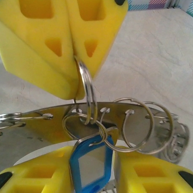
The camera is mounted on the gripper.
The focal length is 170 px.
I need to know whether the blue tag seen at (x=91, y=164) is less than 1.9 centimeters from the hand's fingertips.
yes
